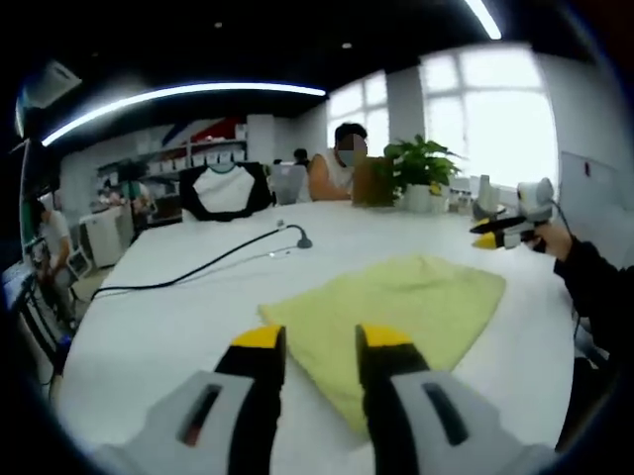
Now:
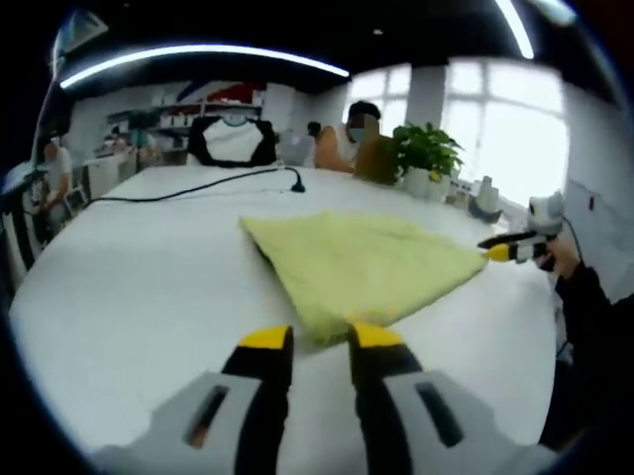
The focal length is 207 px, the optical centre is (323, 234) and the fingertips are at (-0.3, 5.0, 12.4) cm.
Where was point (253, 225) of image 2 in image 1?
[271, 310]
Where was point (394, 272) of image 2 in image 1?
[423, 337]
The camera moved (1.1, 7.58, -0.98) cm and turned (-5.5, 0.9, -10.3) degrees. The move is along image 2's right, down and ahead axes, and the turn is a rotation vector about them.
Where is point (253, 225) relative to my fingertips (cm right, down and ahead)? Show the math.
Same point in image 1: (271, 310)
Lens distortion: too large to triangulate
Estimated depth ≈ 26.2 cm
Right of the camera ≈ -9.2 cm
Down from the camera ≈ -1.2 cm
From the fingertips = (right, down, depth) - fingertips = (-9.2, -1.2, 26.2) - (-0.3, 5.0, 12.4) = (-8.9, -6.2, 13.8) cm
Would the fingertips close on that exact spot? no
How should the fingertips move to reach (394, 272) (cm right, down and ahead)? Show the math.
Same point in image 1: (423, 337)
Lens distortion: too large to triangulate
Estimated depth ≈ 22.0 cm
Right of the camera ≈ 8.0 cm
Down from the camera ≈ 4.3 cm
From the fingertips = (right, down, depth) - fingertips = (8.0, 4.3, 22.0) - (-0.3, 5.0, 12.4) = (8.3, -0.7, 9.6) cm
Would the fingertips close on that exact spot? no
